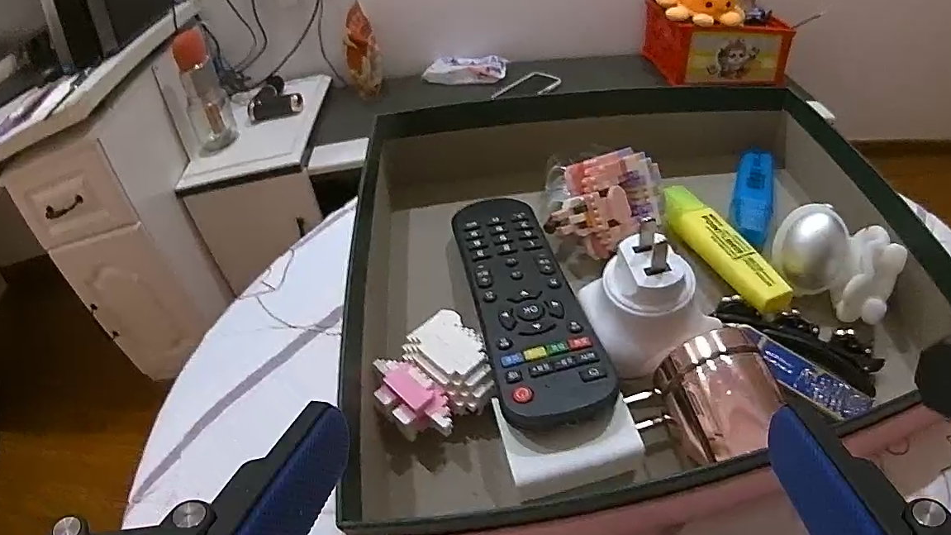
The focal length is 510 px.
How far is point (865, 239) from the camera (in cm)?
22.3
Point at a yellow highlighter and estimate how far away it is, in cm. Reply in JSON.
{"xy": [691, 220], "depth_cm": 27.1}
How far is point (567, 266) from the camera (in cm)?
27.0
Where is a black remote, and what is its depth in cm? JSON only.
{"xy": [554, 377], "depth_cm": 18.4}
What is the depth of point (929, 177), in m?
1.63
